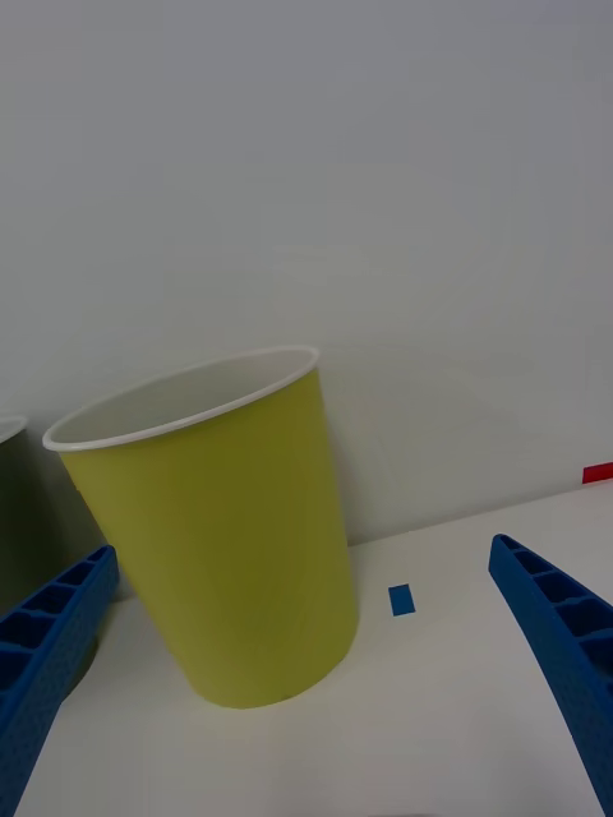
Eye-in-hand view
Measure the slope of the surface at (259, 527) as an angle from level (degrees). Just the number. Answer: 83
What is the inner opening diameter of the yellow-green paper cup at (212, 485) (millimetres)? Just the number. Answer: 187
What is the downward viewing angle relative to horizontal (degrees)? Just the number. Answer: 16
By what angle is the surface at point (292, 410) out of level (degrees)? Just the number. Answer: 81
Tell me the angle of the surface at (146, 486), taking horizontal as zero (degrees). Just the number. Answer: 81
